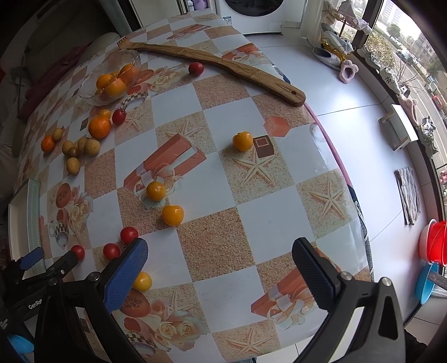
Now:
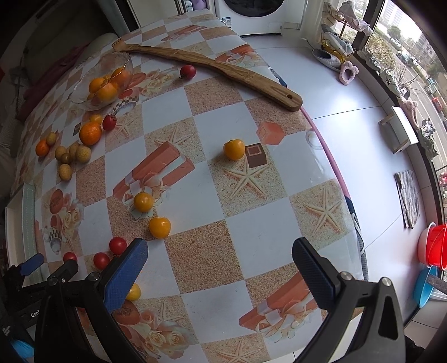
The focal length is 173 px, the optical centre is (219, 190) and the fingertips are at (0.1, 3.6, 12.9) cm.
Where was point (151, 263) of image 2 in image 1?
[163, 252]
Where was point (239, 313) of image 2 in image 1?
[251, 300]
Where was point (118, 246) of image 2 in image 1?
[129, 236]
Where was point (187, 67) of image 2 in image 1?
[195, 64]
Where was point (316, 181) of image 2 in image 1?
[320, 170]
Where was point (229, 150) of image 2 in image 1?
[238, 142]
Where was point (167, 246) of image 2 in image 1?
[180, 234]
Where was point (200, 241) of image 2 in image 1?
[212, 228]
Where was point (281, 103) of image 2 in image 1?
[286, 99]
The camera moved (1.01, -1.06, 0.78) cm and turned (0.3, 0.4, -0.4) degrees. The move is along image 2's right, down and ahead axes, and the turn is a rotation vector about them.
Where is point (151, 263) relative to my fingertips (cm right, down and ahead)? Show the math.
Same point in image 1: (163, 252)
Lens distortion: too large to triangulate
Estimated depth ~ 15.7 cm
Right of the camera ~ -7.0 cm
Down from the camera ~ 7.5 cm
From the fingertips = (right, down, depth) - fingertips = (-7.0, 7.5, 15.7) - (0.1, 3.6, 12.9) = (-7.1, 3.9, 2.8) cm
Between the fingers? no
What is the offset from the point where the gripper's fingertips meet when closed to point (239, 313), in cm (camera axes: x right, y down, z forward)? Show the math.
Same point in image 1: (251, 300)
Lens distortion: too large to triangulate
Estimated depth ~ 13.6 cm
Right of the camera ~ 2.0 cm
Down from the camera ~ 12.0 cm
From the fingertips = (right, down, depth) - fingertips = (2.0, 12.0, 13.6) - (0.1, 3.6, 12.9) = (1.9, 8.4, 0.7) cm
Between the fingers? no
